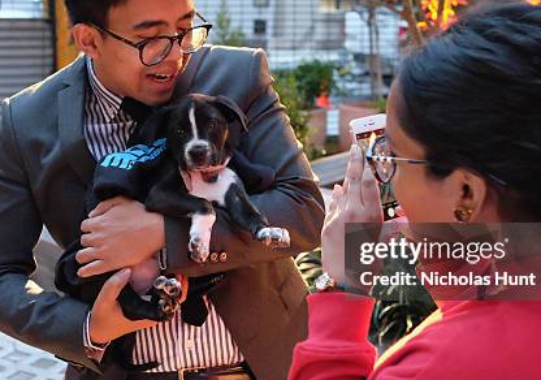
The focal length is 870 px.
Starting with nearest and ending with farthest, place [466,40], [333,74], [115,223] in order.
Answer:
[466,40] → [115,223] → [333,74]

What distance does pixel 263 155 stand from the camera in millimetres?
2143

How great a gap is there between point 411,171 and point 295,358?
38cm

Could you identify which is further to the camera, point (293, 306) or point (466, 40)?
point (293, 306)

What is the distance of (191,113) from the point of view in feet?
6.43

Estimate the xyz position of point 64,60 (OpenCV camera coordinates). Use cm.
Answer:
(-203, -127, 853)

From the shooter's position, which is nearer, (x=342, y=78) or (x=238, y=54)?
(x=238, y=54)

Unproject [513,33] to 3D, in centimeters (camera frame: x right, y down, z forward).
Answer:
(37, -24, 134)

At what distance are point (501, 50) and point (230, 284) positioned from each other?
95cm

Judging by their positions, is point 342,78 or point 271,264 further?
point 342,78

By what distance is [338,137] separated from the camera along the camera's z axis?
9658 millimetres

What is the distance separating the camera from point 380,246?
5.27 feet

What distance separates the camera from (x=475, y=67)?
1.32m

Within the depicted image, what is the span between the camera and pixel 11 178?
6.71ft

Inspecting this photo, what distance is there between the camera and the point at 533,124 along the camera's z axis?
1285mm

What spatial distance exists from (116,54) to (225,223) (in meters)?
0.47

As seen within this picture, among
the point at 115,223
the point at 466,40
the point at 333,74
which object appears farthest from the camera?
the point at 333,74

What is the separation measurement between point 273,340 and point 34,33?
7692 millimetres

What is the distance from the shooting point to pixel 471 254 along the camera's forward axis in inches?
57.9

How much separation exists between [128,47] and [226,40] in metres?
7.71

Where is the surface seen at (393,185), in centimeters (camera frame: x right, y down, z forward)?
(21, -1, 149)

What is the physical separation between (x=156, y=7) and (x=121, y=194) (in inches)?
17.1

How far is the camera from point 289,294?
2160 millimetres
